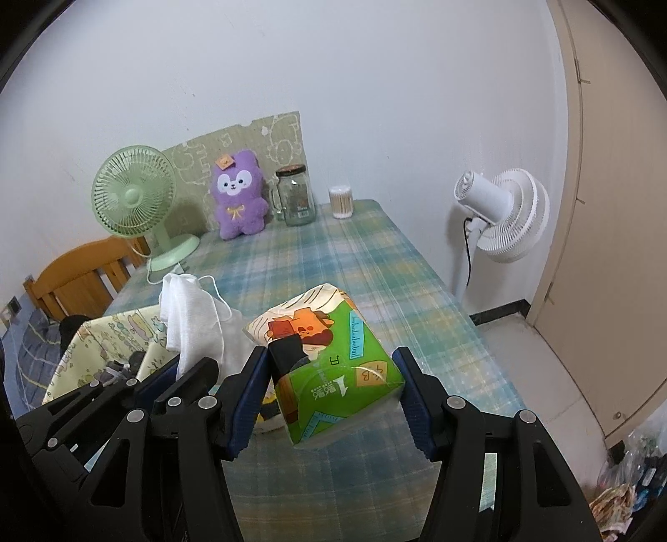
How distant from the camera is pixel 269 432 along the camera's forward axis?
22.1 centimetres

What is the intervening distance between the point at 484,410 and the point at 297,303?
21.3 centimetres

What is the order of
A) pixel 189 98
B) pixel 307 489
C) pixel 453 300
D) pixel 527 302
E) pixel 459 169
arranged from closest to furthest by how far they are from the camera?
pixel 307 489 < pixel 453 300 < pixel 189 98 < pixel 459 169 < pixel 527 302

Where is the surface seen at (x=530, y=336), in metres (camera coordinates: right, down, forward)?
(1.040, 0.257, 1.030)

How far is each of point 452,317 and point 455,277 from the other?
0.72 m

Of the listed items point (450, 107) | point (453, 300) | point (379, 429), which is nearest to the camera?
point (379, 429)

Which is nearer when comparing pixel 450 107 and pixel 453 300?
pixel 453 300

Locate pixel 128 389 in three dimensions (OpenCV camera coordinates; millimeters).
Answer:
(-106, 53, 95)

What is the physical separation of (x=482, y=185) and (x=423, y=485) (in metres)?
0.64

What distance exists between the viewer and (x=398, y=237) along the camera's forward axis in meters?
0.50

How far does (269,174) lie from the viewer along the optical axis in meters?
0.64

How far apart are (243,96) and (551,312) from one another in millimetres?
1507

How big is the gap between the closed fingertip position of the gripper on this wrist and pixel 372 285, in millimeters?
264

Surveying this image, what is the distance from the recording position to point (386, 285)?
38.1cm

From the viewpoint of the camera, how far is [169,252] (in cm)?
57.6

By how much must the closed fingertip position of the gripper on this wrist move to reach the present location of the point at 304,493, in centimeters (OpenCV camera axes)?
(-2.4, 14.1, 3.9)

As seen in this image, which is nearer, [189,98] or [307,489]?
[307,489]

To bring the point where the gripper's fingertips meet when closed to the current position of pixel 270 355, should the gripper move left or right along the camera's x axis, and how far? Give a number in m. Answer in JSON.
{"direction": "left", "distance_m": 0.029}

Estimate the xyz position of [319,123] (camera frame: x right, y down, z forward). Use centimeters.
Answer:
(-3.2, -42.8, 57.0)

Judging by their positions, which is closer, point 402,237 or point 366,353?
point 366,353

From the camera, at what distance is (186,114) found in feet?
1.59

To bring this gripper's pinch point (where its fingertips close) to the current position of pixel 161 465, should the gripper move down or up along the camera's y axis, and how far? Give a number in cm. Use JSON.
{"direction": "down", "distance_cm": 2.3}

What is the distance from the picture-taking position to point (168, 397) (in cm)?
9.3

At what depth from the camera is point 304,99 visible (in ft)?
1.72

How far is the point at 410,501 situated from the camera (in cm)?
14.9

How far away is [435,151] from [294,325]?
744mm

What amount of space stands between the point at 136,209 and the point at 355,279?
0.49m
